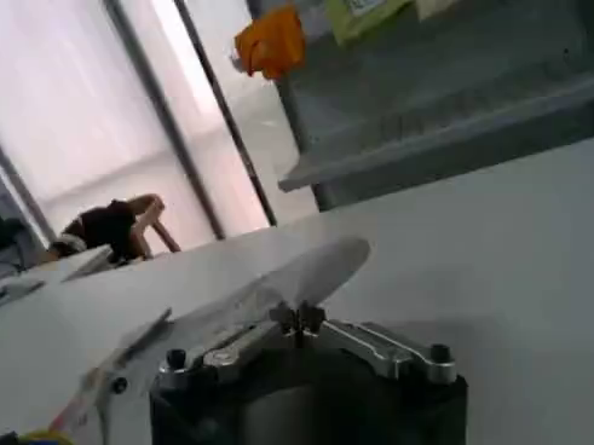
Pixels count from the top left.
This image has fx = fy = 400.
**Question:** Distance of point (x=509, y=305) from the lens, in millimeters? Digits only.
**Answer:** 283

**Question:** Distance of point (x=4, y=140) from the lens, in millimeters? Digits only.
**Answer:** 2315

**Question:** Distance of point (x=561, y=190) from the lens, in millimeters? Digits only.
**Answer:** 404

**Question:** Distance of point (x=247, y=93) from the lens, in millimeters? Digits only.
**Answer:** 1717

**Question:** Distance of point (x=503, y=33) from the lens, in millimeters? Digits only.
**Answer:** 1214

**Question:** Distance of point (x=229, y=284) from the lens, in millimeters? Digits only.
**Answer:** 509

